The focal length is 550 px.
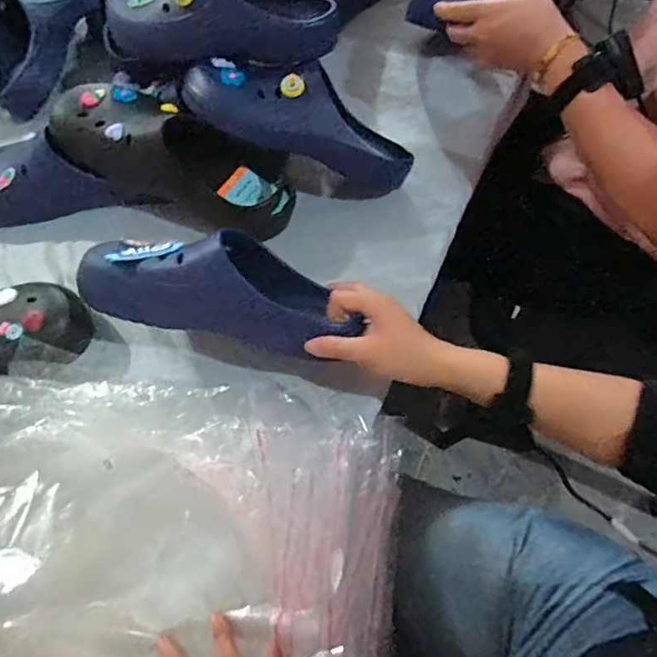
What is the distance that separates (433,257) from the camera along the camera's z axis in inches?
24.95

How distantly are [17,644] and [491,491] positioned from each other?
0.83 metres

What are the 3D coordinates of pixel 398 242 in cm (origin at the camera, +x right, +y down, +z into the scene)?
(8.4, -10.3, 65.0)

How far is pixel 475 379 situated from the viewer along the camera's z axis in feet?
1.50

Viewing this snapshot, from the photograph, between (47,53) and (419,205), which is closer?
(419,205)

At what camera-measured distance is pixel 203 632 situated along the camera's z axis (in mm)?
463

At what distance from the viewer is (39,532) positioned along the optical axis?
19.07 inches

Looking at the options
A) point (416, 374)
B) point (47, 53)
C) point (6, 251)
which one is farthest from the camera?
point (47, 53)

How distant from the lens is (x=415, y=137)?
2.304 ft

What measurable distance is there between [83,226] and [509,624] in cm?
61.6

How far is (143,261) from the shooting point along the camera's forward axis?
49.1 centimetres

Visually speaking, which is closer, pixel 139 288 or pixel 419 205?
pixel 139 288

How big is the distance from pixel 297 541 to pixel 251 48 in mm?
481

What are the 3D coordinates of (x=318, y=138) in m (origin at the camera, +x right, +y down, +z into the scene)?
(-0.010, -0.213, 0.603)

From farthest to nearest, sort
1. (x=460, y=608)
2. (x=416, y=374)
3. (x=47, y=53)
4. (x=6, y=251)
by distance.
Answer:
(x=47, y=53), (x=6, y=251), (x=460, y=608), (x=416, y=374)

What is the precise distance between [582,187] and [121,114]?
1.822ft

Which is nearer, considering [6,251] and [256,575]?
[256,575]

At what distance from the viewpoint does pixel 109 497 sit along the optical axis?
498 mm

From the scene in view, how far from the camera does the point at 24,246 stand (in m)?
0.66

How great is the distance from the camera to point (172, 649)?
17.97 inches

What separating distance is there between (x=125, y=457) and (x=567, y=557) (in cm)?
41.9

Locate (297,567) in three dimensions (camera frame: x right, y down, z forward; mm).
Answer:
(-25, 193, 464)

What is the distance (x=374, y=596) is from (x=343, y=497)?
3.16 inches
